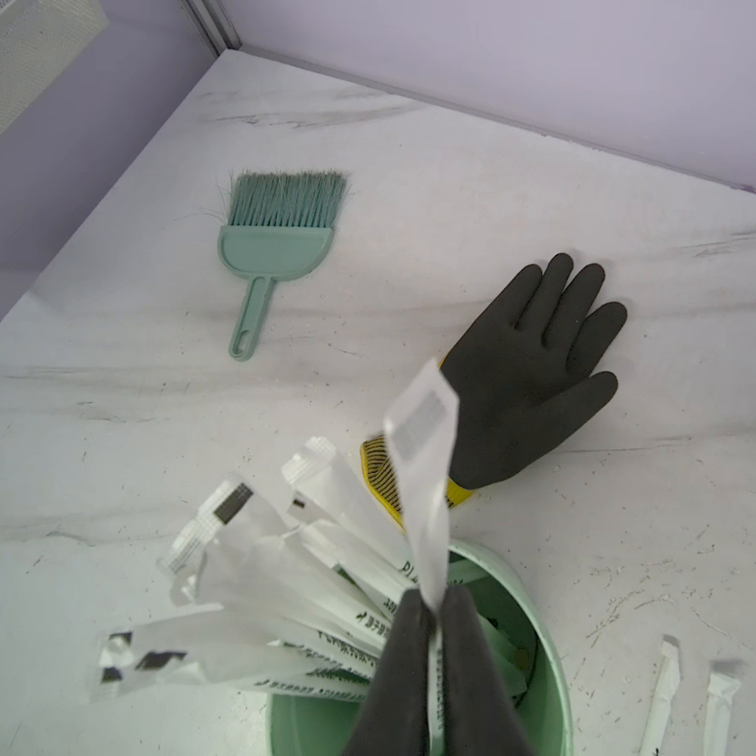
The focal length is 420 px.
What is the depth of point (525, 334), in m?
0.325
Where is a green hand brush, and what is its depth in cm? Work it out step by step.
Pixel: (276, 237)
Edge pixels: (245, 359), (291, 173)
Size in the image = √((291 - 245)² + (359 - 173)²) = 192 px
Real size ≈ 18.9 cm
Depth = focal length · real size / size in the image = 420 · 18.9 / 192 = 41.3 cm
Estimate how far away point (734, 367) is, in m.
0.315
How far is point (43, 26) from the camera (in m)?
0.317
